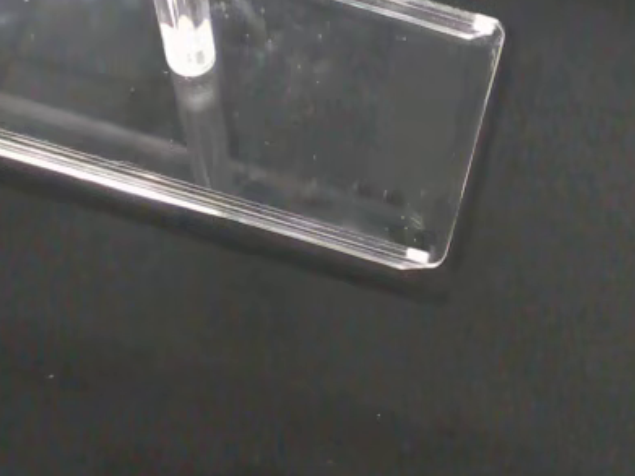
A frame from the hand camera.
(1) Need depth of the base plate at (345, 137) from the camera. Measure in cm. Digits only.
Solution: 32.8
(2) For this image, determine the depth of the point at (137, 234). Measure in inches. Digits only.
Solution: 12.4
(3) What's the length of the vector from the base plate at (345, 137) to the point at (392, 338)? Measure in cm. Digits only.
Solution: 7.0
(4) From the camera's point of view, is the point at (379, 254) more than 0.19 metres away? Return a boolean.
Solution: true
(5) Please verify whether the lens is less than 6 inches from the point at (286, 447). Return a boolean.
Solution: false
